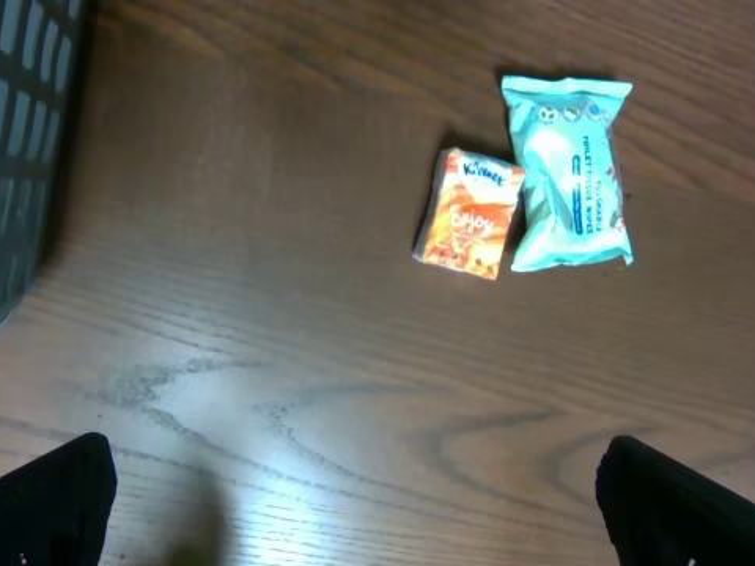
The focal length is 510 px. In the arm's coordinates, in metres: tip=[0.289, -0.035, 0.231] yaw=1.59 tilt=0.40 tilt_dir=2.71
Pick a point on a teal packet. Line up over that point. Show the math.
Teal packet: pixel (568, 175)
Going straight down, the gripper lands at: (285, 299)
Error right in the picture ≈ 0.170 m
Error up in the picture ≈ 0.081 m
Picture right, in the arm's axes = (cos(yaw), sin(yaw)) = (cos(1.59), sin(1.59)) = (-0.019, 1.000)
Picture up, in the arm's axes = (-sin(yaw), cos(yaw)) = (-1.000, -0.019)
Move = error right · picture right + error up · picture up = 0.170 · (-0.019, 1.000) + 0.081 · (-1.000, -0.019) = (-0.084, 0.168) m
Goal = tip + move = (0.289, -0.035) + (-0.084, 0.168) = (0.205, 0.133) m
Distance to move = √((-0.084)² + 0.168²) = 0.188 m
Lined up already (within 0.02 m)? 0.188 ≥ 0.02, so no
